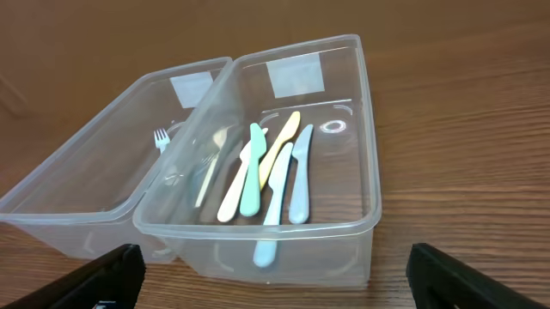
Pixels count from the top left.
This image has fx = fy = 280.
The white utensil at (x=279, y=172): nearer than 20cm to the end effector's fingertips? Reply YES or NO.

NO

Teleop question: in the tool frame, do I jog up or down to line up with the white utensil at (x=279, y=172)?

down

